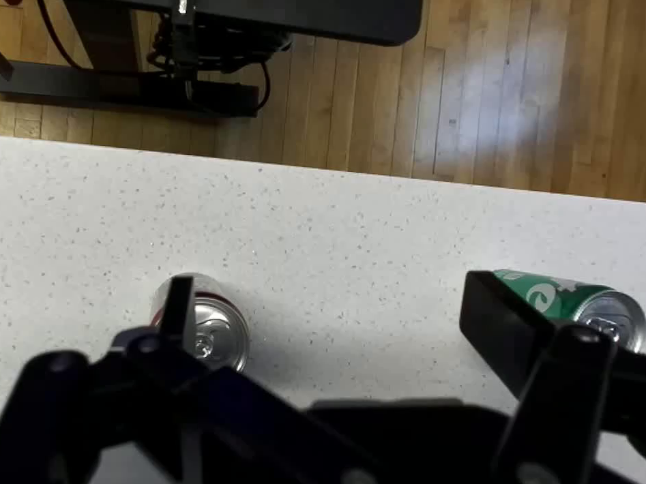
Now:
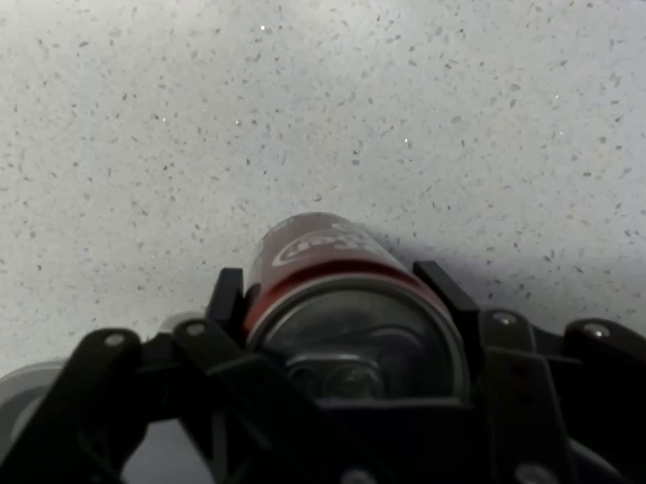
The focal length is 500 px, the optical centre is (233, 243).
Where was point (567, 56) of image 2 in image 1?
[327, 200]
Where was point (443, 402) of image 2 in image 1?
on the gripper
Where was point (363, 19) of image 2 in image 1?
[216, 182]
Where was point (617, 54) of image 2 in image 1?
[353, 199]
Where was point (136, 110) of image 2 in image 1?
[79, 237]
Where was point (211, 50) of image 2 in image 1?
[126, 200]
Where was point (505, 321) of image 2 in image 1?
on the gripper
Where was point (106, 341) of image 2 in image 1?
on the gripper
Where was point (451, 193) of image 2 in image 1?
[274, 279]
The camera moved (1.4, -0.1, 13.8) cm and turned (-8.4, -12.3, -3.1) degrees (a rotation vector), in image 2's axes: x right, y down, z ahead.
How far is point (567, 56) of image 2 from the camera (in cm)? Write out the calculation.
In image 1: (327, 200)
Lens distortion: small
Corrected for the turn = (327, 200) rotated by (8.4, 12.3, 3.1) degrees = (453, 128)
Parallax in x = 453 - 567 = -114 px
Pixels from centre = 453 - 233 = 220 px
Depth = (focal length * move right - pixels from centre * move ahead) / parallax = (500 * 1.4 - 220 * 13.8) / (-114) = (700 - 3036) / (-114) = -2336 / (-114) = 20.5 cm
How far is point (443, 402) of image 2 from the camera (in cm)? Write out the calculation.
In image 1: it moves with the camera, so can't triangulate
Depth ≈ 10.0 cm
